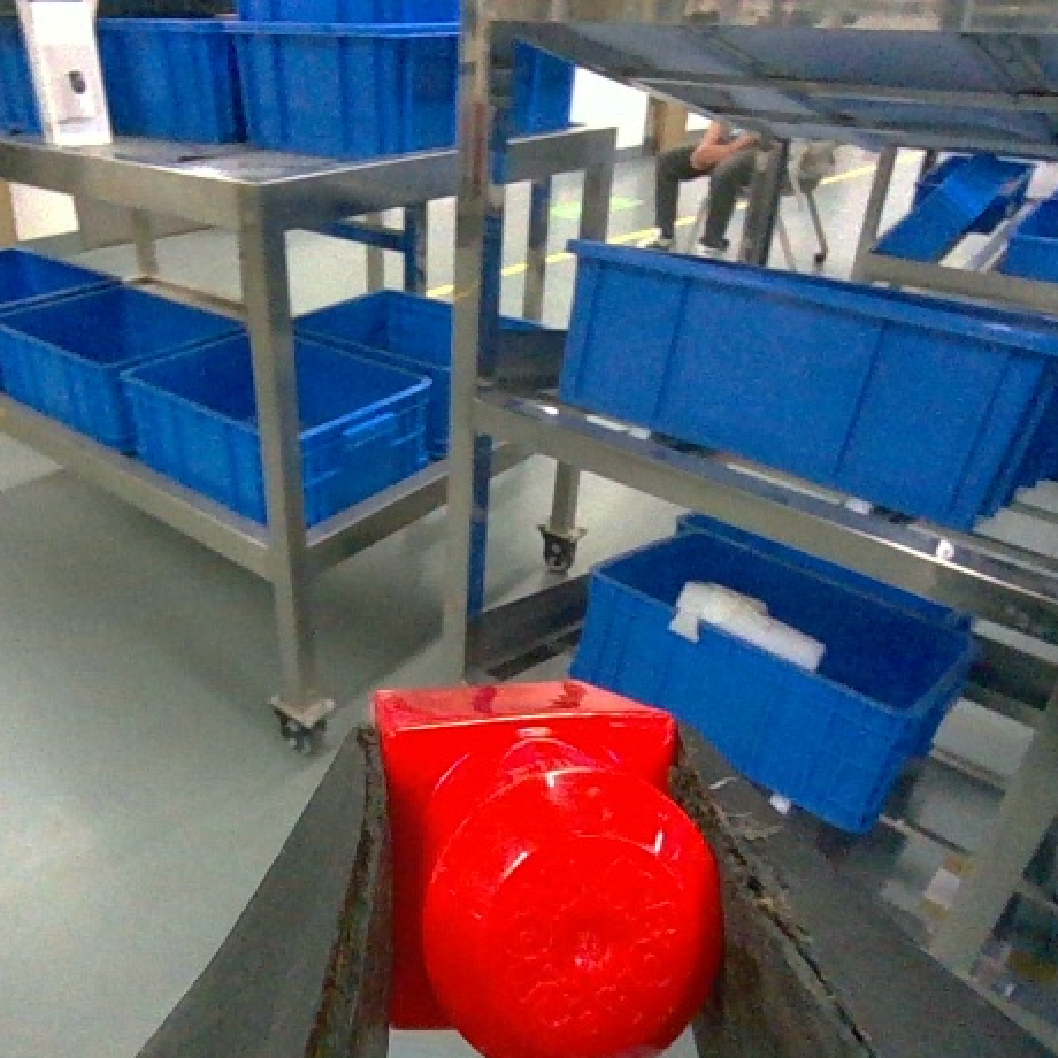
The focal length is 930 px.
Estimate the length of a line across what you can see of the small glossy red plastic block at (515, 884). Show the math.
True size ≈ 2.8 cm
Edge pixels: (394, 891), (715, 874)
Apparent size = sqrt((715 - 394)^2 + (891 - 874)^2) = 321 px
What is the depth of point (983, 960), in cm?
93.6
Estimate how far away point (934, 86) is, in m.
0.83
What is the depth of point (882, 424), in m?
0.84
